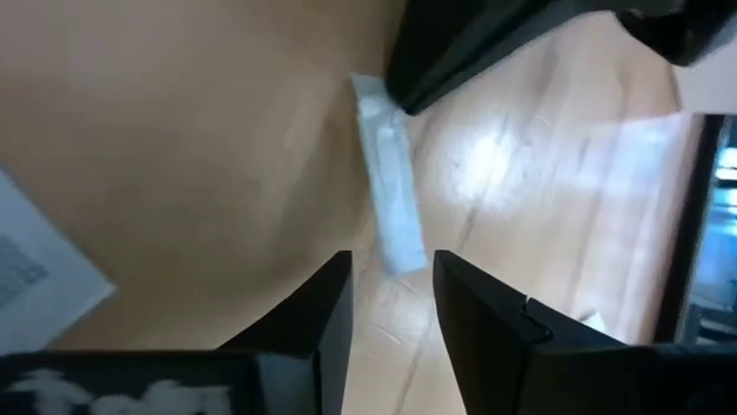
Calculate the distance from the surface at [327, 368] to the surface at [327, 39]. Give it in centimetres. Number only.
8.5
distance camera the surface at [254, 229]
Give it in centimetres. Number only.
9.9
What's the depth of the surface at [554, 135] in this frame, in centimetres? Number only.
20.2
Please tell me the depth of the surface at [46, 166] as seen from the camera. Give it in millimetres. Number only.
70
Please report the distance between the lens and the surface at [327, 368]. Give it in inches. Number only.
2.6
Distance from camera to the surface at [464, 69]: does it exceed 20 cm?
No
